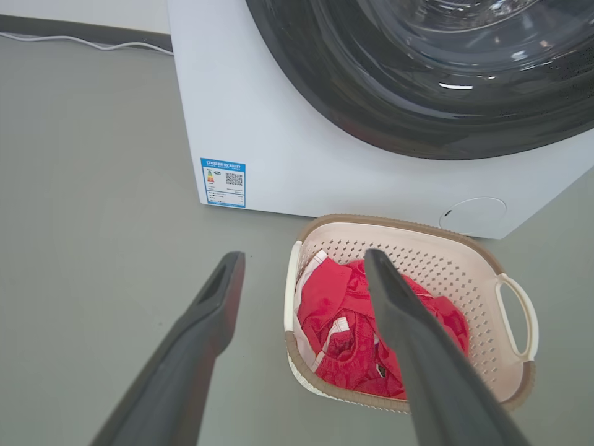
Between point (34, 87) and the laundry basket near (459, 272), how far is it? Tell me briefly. Around 82.7 centimeters.
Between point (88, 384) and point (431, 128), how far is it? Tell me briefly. Around 50.0 centimeters.
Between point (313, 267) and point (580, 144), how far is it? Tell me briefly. Around 40.3 centimeters.
